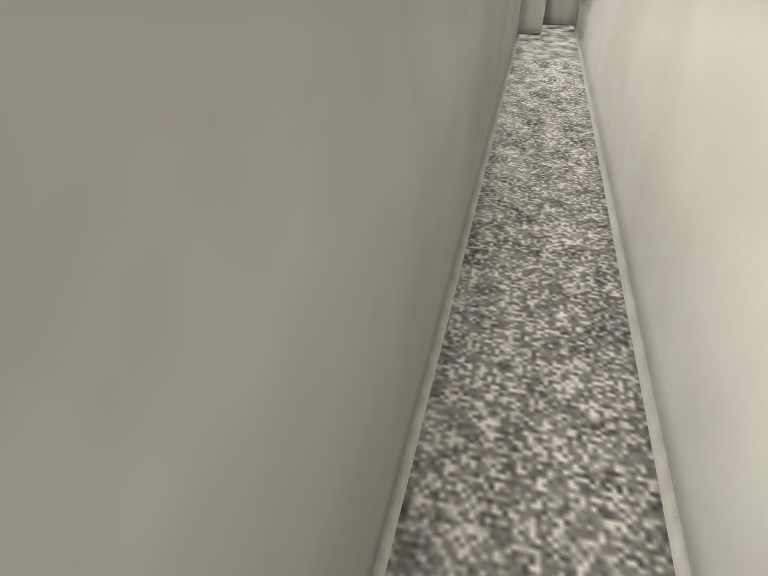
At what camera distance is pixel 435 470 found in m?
0.520

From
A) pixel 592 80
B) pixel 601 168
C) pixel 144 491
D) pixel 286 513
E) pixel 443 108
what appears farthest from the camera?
pixel 592 80

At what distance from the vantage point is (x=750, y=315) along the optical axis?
396 millimetres

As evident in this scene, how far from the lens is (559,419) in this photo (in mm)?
571

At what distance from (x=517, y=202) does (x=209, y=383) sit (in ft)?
3.025

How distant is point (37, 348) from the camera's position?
0.264 feet

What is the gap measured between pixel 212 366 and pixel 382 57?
6.84 inches

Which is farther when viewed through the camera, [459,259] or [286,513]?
[459,259]

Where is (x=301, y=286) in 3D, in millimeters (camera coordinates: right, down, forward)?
(-28, -1, 186)

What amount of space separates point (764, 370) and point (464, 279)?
449mm

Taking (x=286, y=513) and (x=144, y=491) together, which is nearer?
(x=144, y=491)

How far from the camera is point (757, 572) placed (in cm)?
33.8

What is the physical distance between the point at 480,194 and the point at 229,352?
0.925 meters

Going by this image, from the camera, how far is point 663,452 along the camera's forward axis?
0.531 metres

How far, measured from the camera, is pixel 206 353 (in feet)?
0.423

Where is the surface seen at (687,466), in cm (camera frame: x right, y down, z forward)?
(26.6, 15.7, 47.1)

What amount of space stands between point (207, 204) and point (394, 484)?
1.403ft

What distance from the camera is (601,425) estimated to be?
56.5 centimetres

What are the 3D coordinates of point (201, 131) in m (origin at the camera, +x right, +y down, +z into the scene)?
(-0.039, -0.033, 0.114)

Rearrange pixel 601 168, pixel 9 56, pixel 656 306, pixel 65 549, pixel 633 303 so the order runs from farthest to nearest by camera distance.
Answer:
1. pixel 601 168
2. pixel 633 303
3. pixel 656 306
4. pixel 65 549
5. pixel 9 56

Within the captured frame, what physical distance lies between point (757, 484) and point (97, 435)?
40.6cm

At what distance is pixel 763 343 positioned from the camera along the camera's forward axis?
37.2 centimetres
